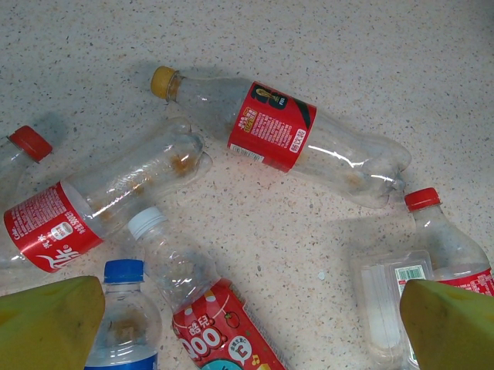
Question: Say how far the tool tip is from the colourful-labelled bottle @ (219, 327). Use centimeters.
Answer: ~14.5 cm

